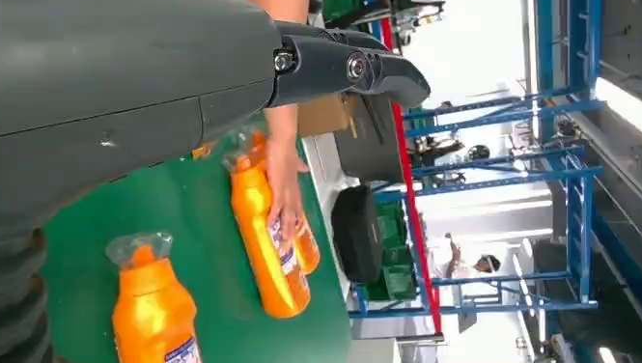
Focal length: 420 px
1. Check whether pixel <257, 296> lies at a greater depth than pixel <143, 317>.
Yes.
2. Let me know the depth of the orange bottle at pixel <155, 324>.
0.386 m.
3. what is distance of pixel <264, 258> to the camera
0.678 m.
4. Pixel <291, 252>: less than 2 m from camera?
Yes.
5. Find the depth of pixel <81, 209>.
0.390 m.
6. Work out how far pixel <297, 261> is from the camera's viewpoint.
0.760 m.
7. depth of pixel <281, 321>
0.814 m.
